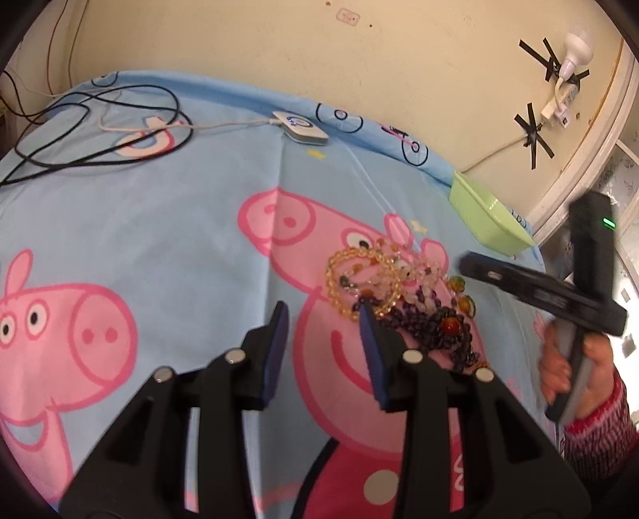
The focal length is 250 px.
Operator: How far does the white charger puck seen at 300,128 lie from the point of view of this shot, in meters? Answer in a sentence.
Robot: Measured from the camera, the white charger puck seen at 300,128 is 0.314 m away.
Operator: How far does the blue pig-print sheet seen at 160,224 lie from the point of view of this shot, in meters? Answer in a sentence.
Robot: Measured from the camera, the blue pig-print sheet seen at 160,224 is 0.139 m away.
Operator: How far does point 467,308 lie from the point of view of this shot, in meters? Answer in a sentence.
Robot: Measured from the camera, point 467,308 is 0.202 m away.
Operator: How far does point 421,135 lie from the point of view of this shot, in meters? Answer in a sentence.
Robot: Measured from the camera, point 421,135 is 0.418 m away.
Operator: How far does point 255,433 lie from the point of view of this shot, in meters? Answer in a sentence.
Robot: Measured from the camera, point 255,433 is 0.088 m away.
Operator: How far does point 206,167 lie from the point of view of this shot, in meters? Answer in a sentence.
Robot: Measured from the camera, point 206,167 is 0.196 m away.
